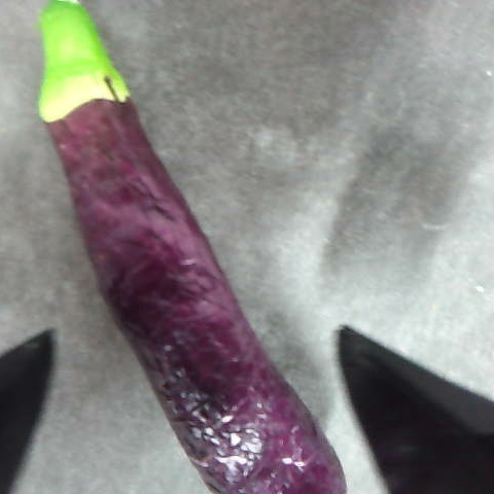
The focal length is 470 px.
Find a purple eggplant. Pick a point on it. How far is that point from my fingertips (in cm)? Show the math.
Where the fingertips would meet: pixel (196, 342), depth ≈ 13.3 cm
Purple eggplant: pixel (244, 427), depth ≈ 12.5 cm
Forward = object depth - fingertip depth = 12.5 - 13.3 = -0.8 cm
Right of the fingertips ≈ 1.3 cm
Down from the fingertips ≈ 2.1 cm
Straight-line distance = √(forward² + right² + down²) = √((-0.8)² + 1.3² + 2.1²) = 2.6 cm
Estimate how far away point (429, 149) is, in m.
0.17
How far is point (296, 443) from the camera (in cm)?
13.0
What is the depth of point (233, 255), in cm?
15.8
